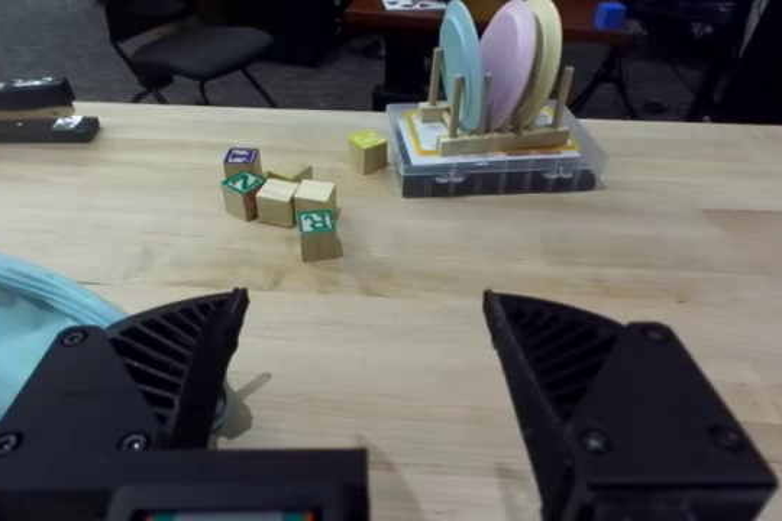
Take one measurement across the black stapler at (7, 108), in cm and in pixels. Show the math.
Physical span: about 6.6 cm
Edge pixels: (7, 81), (7, 142)
Apparent span = 142 - 81 = 61 px
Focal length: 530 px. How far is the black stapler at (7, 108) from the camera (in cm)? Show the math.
Depth = focal length * physical span / apparent span = 530 * 6.6 / 61 = 57.3 cm
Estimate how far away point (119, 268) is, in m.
0.425
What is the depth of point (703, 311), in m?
0.393
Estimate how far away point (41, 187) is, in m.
0.513
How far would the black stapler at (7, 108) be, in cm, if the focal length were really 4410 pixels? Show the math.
Depth = focal length * physical span / apparent span = 4410 * 6.6 / 61 = 477.1 cm
